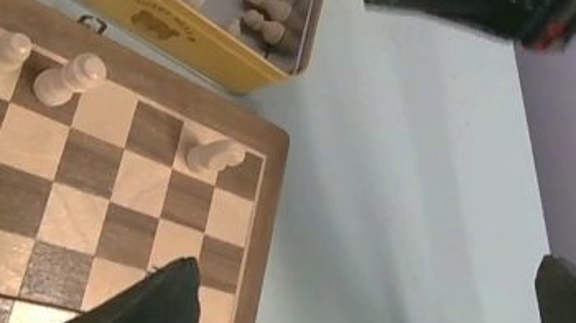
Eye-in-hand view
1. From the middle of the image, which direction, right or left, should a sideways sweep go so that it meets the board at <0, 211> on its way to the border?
left
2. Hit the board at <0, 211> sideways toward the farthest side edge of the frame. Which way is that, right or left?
right
